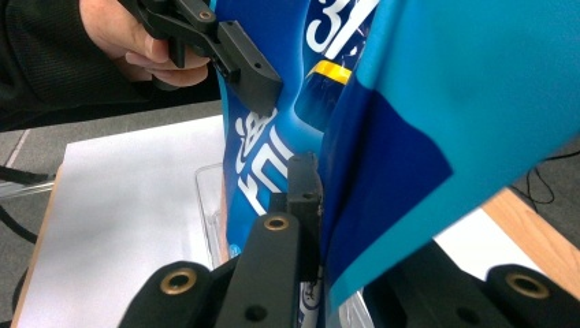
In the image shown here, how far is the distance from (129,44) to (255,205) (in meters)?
0.126

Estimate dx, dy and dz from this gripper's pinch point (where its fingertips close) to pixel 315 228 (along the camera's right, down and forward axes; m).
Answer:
(-0.002, 0.011, -0.033)

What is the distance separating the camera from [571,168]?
1.297 meters

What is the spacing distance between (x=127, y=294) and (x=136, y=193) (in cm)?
13.3

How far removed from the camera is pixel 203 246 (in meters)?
0.328

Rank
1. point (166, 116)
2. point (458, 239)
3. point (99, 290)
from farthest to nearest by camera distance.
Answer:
point (166, 116), point (458, 239), point (99, 290)

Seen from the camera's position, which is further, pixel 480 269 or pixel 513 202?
pixel 513 202

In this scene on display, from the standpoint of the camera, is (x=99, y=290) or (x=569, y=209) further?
(x=569, y=209)

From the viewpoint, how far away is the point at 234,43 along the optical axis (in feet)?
0.409

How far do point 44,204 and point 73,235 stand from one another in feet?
3.483

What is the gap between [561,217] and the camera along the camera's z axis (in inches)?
43.92

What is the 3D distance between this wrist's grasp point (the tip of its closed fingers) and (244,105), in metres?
0.053

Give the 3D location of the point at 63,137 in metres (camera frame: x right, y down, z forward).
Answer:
(-1.089, -0.127, 1.422)

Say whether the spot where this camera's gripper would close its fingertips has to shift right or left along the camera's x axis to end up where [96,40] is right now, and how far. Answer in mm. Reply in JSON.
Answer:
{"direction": "left", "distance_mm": 137}

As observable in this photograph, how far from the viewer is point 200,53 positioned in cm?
14.1

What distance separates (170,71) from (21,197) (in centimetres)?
138.3

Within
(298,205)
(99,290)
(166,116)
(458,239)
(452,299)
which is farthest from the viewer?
(166,116)

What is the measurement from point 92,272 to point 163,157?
0.562ft

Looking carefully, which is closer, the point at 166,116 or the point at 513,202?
the point at 513,202

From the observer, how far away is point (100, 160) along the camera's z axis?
0.423 m

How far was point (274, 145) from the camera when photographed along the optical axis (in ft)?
0.420

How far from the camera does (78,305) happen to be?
0.285 meters

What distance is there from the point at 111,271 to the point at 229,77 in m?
0.283

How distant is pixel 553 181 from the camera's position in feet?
4.090

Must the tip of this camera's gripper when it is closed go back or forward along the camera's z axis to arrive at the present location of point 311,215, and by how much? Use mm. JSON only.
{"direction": "back", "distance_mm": 35}

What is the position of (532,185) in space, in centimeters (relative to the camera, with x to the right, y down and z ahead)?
(101.6, 9.0, 123.1)

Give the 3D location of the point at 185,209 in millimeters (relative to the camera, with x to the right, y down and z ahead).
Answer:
(-127, 56, 362)
